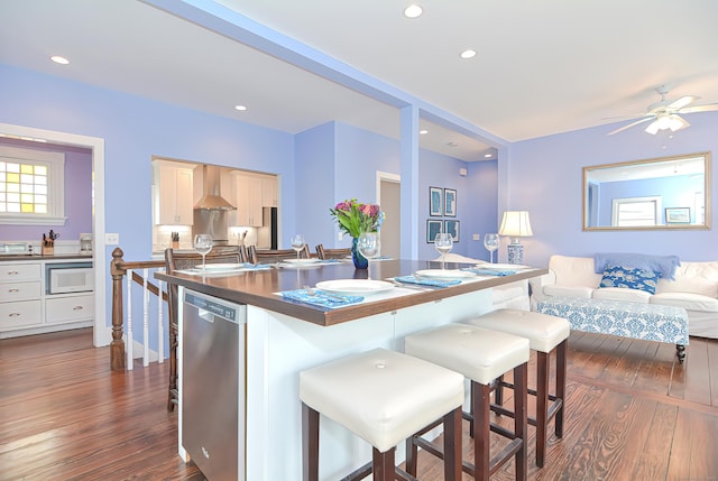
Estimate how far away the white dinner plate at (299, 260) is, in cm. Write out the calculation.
Endpoints: (283, 261), (321, 260)
True span ≈ 24.3 cm
Span in the image = √((321 - 283)² + (261 - 260)²) = 38 px
Focal length ≈ 340 px
Depth = focal length × true span / span in the image = 340 × 24.3 / 38 = 217.4 cm
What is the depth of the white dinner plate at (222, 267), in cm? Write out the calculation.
Endpoints: (195, 267), (242, 267)
True span ≈ 23.3 cm
Span in the image = 242 - 195 = 47 px
Depth = focal length × true span / span in the image = 340 × 23.3 / 47 = 168.6 cm
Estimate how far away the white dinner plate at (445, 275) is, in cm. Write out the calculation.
Endpoints: (415, 273), (476, 275)
True span ≈ 26.0 cm
Span in the image = √((476 - 415)² + (275 - 273)²) = 61 px
Depth = focal length × true span / span in the image = 340 × 26.0 / 61 = 144.9 cm
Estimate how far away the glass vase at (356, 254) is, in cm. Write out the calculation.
Endpoints: (353, 238), (366, 269)
True span ≈ 18.1 cm
Span in the image = √((366 - 353)² + (269 - 238)²) = 34 px
Depth = focal length × true span / span in the image = 340 × 18.1 / 34 = 181.0 cm
